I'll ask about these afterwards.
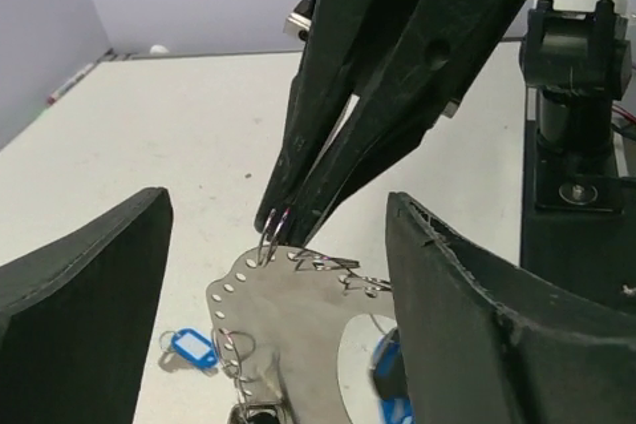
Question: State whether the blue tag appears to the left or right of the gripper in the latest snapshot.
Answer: left

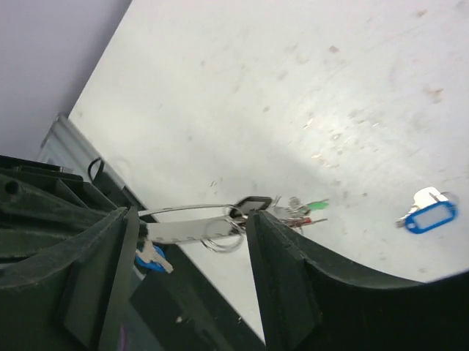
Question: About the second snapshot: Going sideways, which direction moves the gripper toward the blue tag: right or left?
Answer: right

